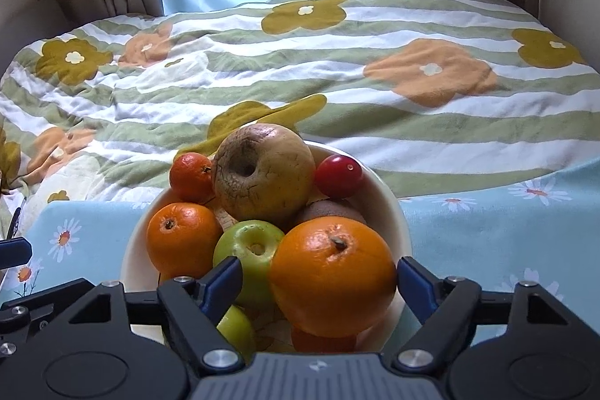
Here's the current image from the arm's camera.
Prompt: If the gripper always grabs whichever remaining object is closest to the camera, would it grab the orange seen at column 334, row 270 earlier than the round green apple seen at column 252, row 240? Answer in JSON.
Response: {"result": "yes"}

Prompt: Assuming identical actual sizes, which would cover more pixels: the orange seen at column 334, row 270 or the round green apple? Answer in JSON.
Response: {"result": "the orange"}

